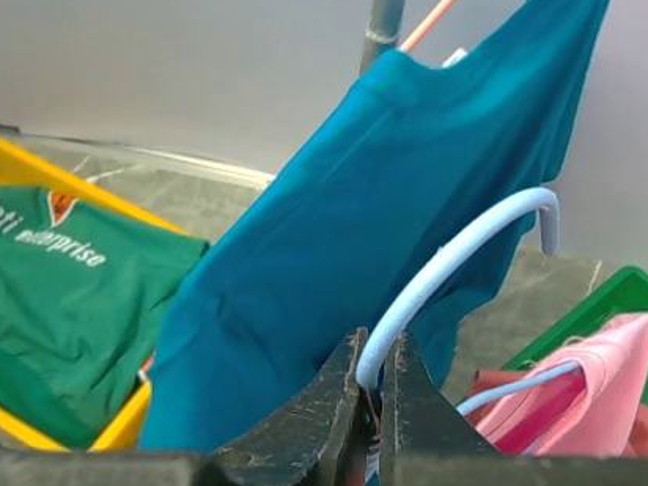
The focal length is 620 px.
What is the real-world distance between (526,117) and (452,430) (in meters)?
0.475

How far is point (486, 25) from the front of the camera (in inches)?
23.14

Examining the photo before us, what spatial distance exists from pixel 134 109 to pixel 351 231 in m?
0.518

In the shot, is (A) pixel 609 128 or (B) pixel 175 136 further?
(B) pixel 175 136

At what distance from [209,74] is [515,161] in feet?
1.178

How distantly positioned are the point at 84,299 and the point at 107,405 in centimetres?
11.2

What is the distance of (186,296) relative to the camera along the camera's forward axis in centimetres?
26.2

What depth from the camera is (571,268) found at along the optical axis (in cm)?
74.2

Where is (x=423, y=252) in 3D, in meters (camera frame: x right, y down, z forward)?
(0.100, 0.010, 0.612)

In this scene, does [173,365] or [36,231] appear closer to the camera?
[173,365]

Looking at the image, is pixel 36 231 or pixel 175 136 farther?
pixel 175 136

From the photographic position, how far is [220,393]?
0.314 meters

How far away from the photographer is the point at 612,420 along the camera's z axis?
0.872 feet

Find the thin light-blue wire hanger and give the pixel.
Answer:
[455,260]

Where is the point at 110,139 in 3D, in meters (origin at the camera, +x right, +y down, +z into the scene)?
(-0.269, -0.132, 0.833)

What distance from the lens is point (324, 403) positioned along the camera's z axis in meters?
0.095

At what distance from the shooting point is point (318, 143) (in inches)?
10.75

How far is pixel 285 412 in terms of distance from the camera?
0.305 ft
